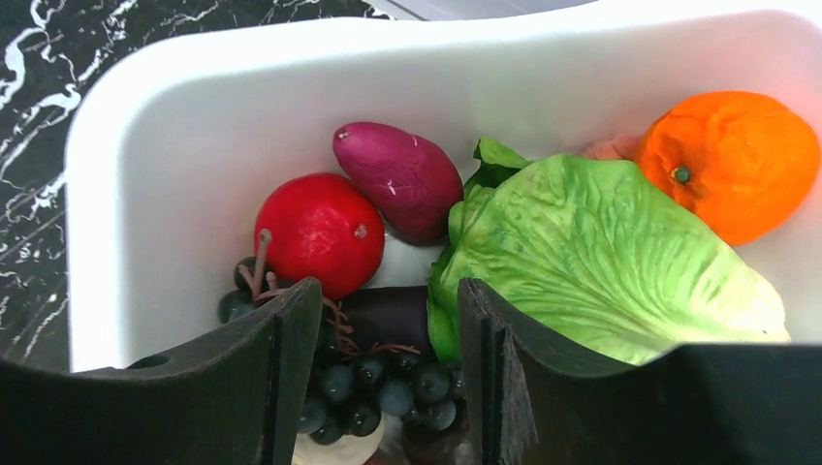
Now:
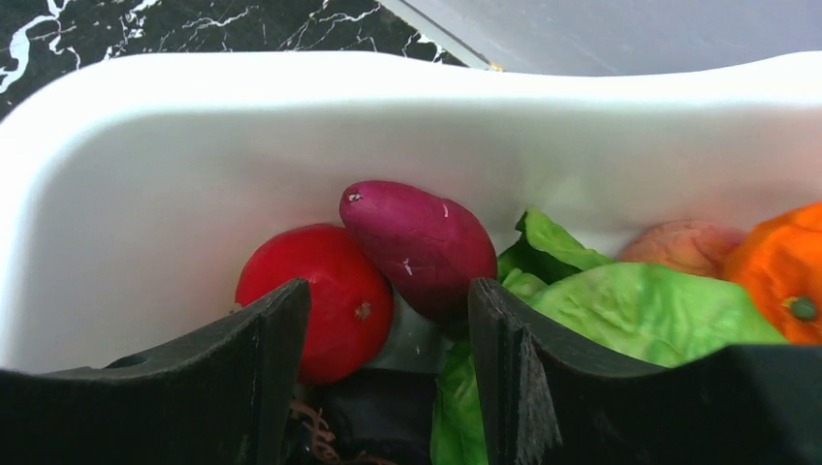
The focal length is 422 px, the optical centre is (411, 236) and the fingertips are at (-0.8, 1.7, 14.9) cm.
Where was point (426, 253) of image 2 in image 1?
[404, 175]
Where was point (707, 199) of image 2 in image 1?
[616, 110]
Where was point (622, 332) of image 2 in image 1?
[555, 207]
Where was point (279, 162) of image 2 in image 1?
[285, 113]
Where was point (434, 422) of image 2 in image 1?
[429, 312]
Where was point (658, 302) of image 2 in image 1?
[577, 181]
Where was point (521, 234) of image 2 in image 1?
[480, 161]
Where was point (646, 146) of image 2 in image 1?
[559, 72]
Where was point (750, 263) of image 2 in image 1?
[647, 150]
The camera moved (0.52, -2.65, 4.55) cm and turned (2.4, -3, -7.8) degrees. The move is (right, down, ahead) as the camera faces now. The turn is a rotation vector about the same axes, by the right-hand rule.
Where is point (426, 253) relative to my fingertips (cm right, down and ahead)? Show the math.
Match in image 1: (404, 175)
Lens distortion: small
Corrected for the turn = (404, 175) rotated by (-2.4, 3, 7.8) degrees = (433, 194)
Parallax in y = 194 - 253 = -59 px
Pixels from centre = 194 - 236 = -42 px
Depth = (focal length × move down - pixels from centre × move ahead) / parallax = (422 × (-2.65) - (-42) × 4.55) / (-59) = (-1118.3 - (-191.1)) / (-59) = -927.2 / (-59) = 15.7 cm
Right of the camera = (x - centre x) × depth / focal length = (426 - 411) × 15.7 / 422 = 0.6 cm
Down from the camera = (y - centre y) × depth / focal length = (253 - 236) × 15.7 / 422 = 0.6 cm
From the fingertips = (right, down, depth) - fingertips = (0.6, 0.6, 15.7) - (-0.8, 1.7, 14.9) = (1.4, -1.1, 0.8) cm
Between the fingers? maybe
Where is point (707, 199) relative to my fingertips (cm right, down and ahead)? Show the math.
Match in image 1: (616, 110)
Lens distortion: small
Corrected for the turn = (616, 110) rotated by (-2.4, 3, 7.8) degrees = (656, 157)
Parallax in x = 656 - 707 = -51 px
Pixels from centre = 656 - 411 = 245 px
Depth = (focal length × move right - pixels from centre × move ahead) / parallax = (422 × 0.52 - 245 × 4.55) / (-51) = (219.44 - 1114.75) / (-51) = -895.31 / (-51) = 17.6 cm
Right of the camera = (x - centre x) × depth / focal length = (707 - 411) × 17.6 / 422 = 12.3 cm
Down from the camera = (y - centre y) × depth / focal length = (199 - 236) × 17.6 / 422 = -1.5 cm
From the fingertips = (right, down, depth) - fingertips = (12.3, -1.5, 17.6) - (-0.8, 1.7, 14.9) = (13.1, -3.2, 2.7) cm
Between the fingers? no
